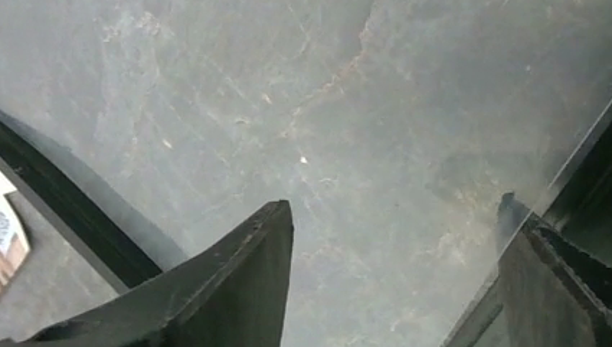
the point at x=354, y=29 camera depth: 17.3 cm
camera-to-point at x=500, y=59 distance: 14.6 cm
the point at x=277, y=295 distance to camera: 13.3 cm
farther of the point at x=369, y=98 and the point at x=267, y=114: the point at x=267, y=114
